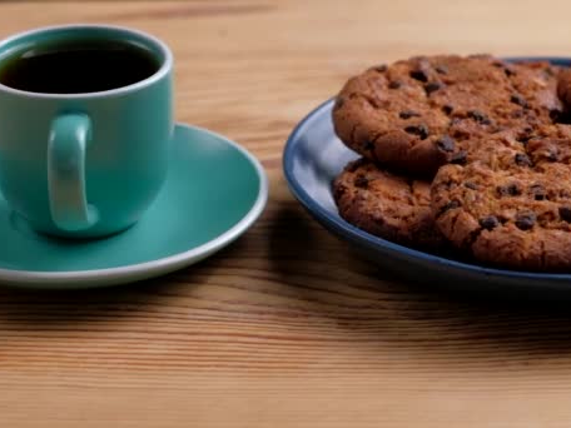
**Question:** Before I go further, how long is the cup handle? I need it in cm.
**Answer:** roughly 4.1 centimetres

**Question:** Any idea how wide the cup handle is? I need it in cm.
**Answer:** roughly 1.3 centimetres

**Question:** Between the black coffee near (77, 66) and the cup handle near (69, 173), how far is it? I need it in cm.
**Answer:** roughly 7.2 centimetres

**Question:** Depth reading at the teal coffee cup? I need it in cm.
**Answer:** roughly 56.8 centimetres

